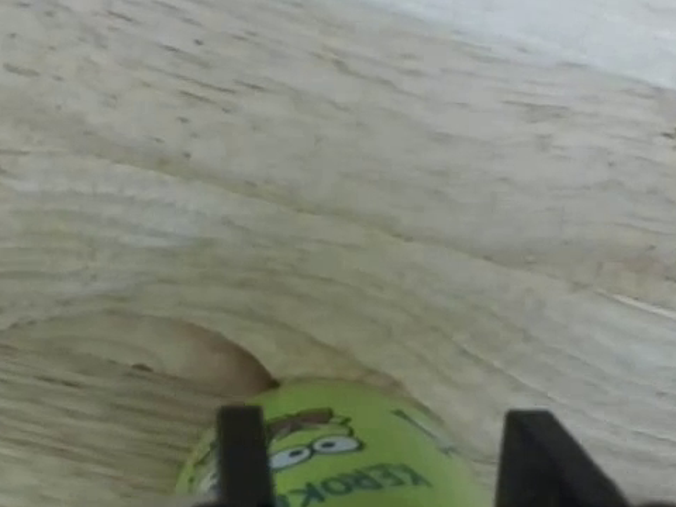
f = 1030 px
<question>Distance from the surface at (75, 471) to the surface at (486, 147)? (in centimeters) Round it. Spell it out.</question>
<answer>Fourteen centimetres.</answer>
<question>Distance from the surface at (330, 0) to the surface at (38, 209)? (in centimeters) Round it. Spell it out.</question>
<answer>Nine centimetres.</answer>
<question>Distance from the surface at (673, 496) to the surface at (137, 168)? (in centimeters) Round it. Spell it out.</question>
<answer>Seventeen centimetres.</answer>
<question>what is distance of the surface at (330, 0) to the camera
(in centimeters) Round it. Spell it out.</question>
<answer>Twenty-six centimetres.</answer>
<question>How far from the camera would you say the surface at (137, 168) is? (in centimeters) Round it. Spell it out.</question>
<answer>Twenty-six centimetres.</answer>
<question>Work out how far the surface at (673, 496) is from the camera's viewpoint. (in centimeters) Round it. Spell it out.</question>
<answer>Twenty-nine centimetres.</answer>
